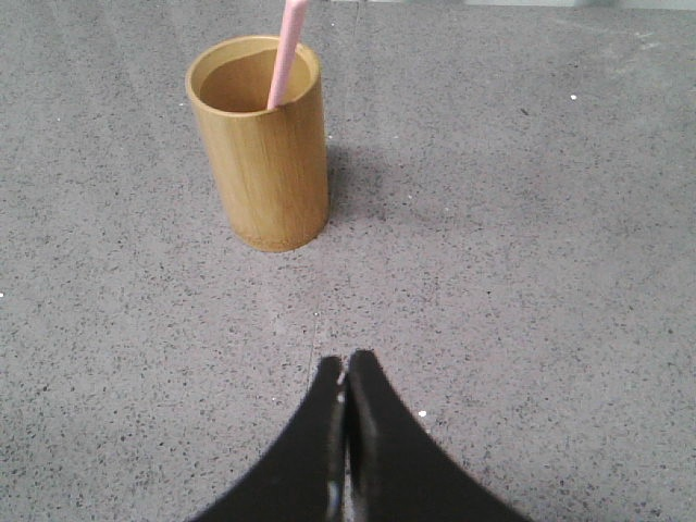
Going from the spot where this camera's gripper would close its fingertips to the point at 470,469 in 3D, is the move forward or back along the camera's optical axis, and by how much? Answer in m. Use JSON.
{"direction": "forward", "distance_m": 0.191}

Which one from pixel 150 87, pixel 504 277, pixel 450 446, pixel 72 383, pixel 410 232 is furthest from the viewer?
pixel 150 87

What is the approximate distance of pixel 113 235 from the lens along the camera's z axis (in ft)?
1.367

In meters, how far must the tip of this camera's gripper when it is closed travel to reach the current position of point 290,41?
0.180

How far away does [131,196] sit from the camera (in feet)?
1.449

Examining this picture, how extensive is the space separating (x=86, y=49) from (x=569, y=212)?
509mm

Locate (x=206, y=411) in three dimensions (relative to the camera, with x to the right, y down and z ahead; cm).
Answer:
(-8.5, 10.0, 33.0)

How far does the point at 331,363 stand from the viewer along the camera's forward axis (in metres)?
0.106

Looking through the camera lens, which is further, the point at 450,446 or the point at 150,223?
the point at 150,223

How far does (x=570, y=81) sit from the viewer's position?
525 millimetres

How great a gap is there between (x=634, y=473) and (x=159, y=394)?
11.16 inches

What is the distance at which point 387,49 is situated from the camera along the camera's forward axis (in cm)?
56.5

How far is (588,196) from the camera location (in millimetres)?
433

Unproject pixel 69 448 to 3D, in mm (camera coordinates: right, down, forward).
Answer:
(-162, 118, 318)

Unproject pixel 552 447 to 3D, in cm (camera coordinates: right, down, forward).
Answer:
(12.1, 11.6, 31.4)

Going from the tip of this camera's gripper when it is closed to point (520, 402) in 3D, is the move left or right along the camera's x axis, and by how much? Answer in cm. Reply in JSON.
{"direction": "right", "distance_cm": 10.5}

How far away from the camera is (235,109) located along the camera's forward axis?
37.1 cm

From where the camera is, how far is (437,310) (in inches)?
14.58

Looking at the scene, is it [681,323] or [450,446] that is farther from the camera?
[681,323]

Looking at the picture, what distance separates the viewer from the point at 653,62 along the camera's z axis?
0.540m

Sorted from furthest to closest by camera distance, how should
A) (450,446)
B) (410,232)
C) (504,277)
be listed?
1. (410,232)
2. (504,277)
3. (450,446)

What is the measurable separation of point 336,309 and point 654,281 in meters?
0.226

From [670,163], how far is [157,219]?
1.397 ft

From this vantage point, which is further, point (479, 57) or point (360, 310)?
point (479, 57)

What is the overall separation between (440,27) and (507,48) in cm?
7.7

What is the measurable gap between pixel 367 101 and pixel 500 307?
0.245 meters

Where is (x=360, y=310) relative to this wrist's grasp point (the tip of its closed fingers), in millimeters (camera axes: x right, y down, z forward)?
(8, 11, 255)
